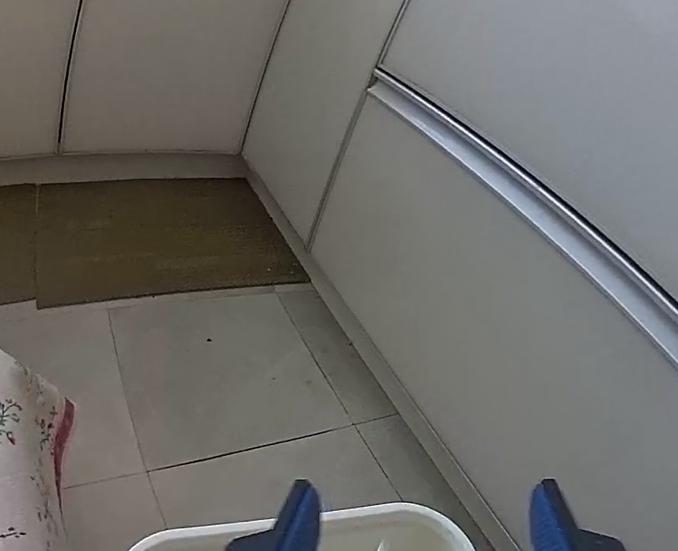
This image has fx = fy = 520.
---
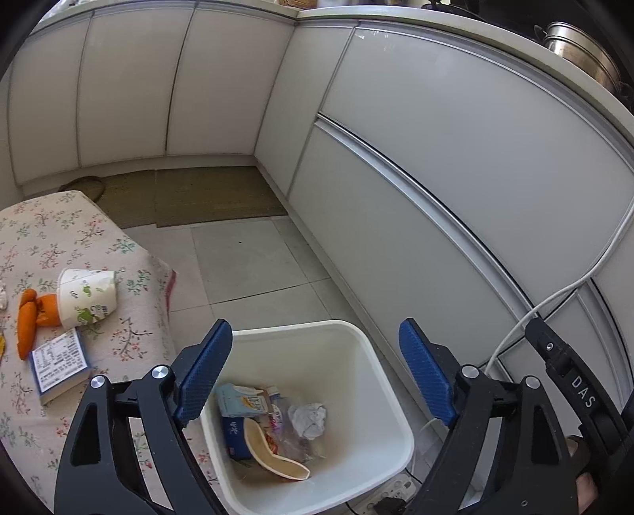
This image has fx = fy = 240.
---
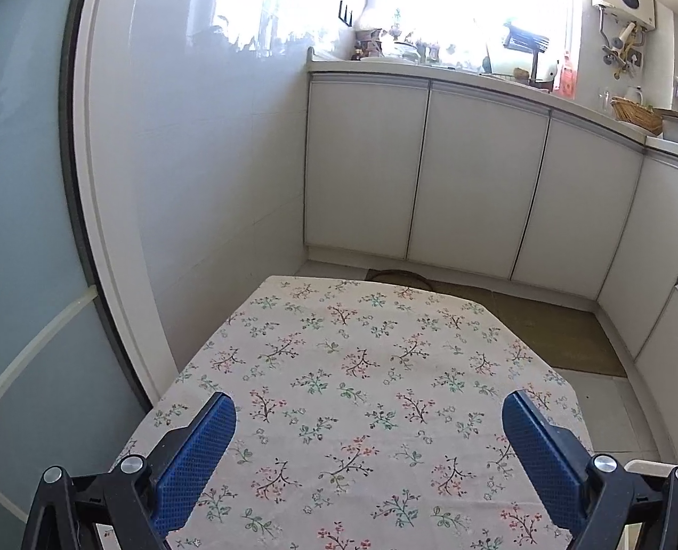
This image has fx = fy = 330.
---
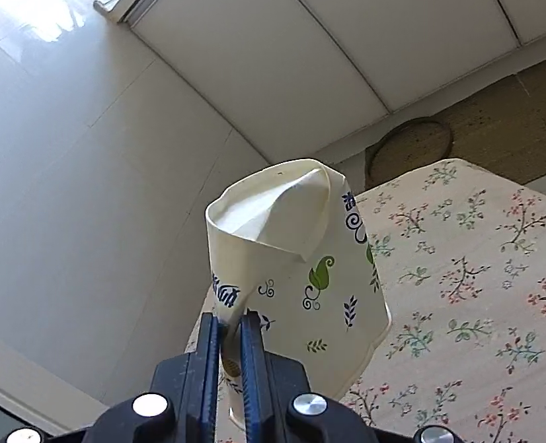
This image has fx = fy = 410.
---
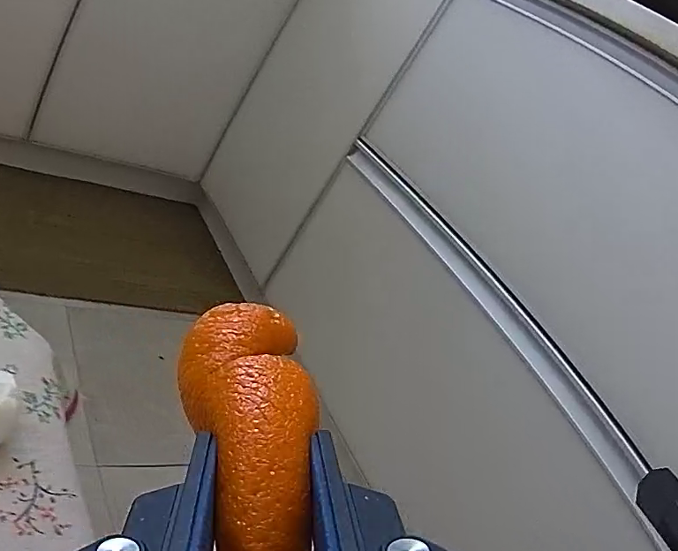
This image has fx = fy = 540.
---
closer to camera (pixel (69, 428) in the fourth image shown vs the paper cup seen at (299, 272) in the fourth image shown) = paper cup seen at (299, 272) in the fourth image shown
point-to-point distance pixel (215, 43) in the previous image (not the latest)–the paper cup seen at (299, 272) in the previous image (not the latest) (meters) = 0.980
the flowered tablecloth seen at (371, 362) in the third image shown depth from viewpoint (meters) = 0.477
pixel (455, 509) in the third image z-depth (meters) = 0.270
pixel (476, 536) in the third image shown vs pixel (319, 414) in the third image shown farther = pixel (319, 414) in the third image shown
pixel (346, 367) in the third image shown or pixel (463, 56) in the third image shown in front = pixel (346, 367) in the third image shown
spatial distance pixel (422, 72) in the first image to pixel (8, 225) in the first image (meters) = 0.760
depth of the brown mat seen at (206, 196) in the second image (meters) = 0.829
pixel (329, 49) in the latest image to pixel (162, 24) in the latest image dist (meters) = 0.317
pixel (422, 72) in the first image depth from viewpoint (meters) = 0.609
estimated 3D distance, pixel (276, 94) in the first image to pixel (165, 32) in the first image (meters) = 0.259
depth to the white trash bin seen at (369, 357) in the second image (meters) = 0.301
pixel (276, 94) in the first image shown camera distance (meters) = 0.966
